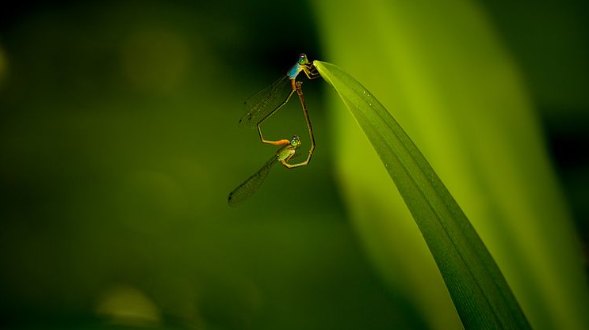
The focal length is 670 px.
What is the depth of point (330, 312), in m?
0.15
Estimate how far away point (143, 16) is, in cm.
16.3
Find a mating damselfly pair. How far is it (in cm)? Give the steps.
Location: (263, 113)
Opposite edges: (235, 205), (301, 55)
Apparent size = √((301 - 235)² + (205 - 55)²) = 164 px
Real size ≈ 3.6 cm
Distance = focal length · real size / apparent size = 670 · 3.6 / 164 = 14.7 cm
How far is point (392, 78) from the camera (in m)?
0.12
